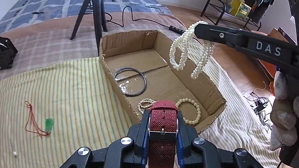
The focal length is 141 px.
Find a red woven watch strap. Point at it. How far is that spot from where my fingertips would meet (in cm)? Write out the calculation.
Where the fingertips would meet: at (161, 115), depth ≈ 13.1 cm
Red woven watch strap: at (162, 153), depth ≈ 9.0 cm
Ahead = object depth − fingertip depth = 9.0 − 13.1 = -4.1 cm
Right of the fingertips ≈ 0.1 cm
Down from the fingertips ≈ 1.9 cm
Total distance = √(ahead² + right² + down²) = √((-4.1)² + 0.1² + 1.9²) = 4.5 cm
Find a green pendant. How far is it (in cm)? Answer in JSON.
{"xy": [47, 124], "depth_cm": 17.7}
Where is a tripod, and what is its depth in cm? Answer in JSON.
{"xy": [97, 13], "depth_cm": 27.7}
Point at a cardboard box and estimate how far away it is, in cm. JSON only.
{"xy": [113, 80], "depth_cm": 22.3}
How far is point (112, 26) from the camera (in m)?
0.431
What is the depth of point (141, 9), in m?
0.626
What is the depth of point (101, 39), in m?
0.270
